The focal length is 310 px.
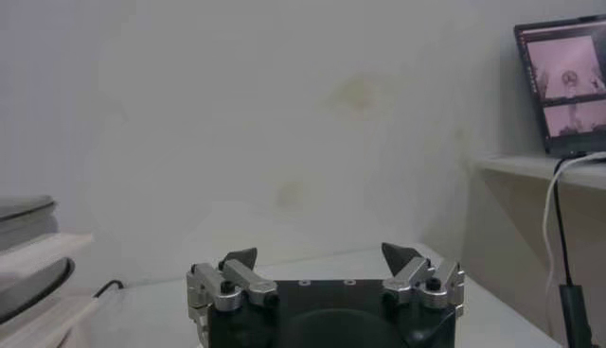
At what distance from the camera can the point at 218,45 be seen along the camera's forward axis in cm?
57.0

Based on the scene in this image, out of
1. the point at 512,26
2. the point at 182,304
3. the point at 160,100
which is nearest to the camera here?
the point at 182,304

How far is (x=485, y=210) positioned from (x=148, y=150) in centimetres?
69.7

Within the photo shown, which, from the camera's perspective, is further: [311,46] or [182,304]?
[311,46]

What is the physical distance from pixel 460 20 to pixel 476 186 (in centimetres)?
33.8

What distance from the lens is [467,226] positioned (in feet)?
2.189

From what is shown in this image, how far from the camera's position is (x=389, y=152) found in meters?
0.629

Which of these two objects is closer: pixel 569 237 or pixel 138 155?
pixel 138 155

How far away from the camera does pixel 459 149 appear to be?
2.114 ft

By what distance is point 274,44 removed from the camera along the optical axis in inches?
22.83

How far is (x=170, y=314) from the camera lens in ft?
1.619

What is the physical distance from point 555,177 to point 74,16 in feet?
2.688

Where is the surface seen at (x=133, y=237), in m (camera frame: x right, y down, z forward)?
(-0.333, 0.112, 0.599)

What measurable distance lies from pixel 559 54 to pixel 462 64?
0.554 ft

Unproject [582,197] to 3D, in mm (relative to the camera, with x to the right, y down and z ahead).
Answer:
(574, 36, 639)

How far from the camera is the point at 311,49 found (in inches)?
23.15

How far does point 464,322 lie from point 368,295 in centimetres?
31.7

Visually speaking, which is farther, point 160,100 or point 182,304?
point 160,100

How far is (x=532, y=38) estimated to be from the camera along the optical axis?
58.4 cm

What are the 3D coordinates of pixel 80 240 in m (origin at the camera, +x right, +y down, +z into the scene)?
(-0.206, 0.056, 0.284)

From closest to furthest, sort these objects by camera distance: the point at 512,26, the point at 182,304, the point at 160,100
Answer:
1. the point at 182,304
2. the point at 160,100
3. the point at 512,26

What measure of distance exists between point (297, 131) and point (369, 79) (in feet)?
0.569

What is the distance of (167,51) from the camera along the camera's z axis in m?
0.562
